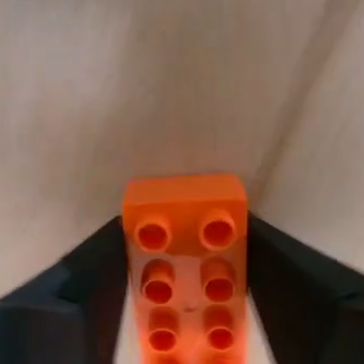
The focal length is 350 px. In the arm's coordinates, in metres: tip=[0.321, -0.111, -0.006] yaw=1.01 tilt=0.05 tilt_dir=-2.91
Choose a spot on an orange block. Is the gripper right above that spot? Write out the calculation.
Orange block: at (183, 268)
Spot straight below the gripper: (184, 235)
Error right in the picture ≈ -0.001 m
Error up in the picture ≈ -0.001 m
Picture right, in the arm's axes = (cos(yaw), sin(yaw)) = (cos(1.01), sin(1.01)) = (0.532, 0.847)
Picture up, in the arm's axes = (-sin(yaw), cos(yaw)) = (-0.847, 0.532)
Move = error right × picture right + error up × picture up = -0.001 × (0.532, 0.847) + (-0.001) × (-0.847, 0.532) = (0.000, -0.001) m
Goal = tip + move = (0.321, -0.111) + (0.000, -0.001) = (0.321, -0.112) m
Length of the move = √(0.000² + (-0.001)²) = 0.001 m
Lined up (within 0.02 m)? 0.001 < 0.02, so yes
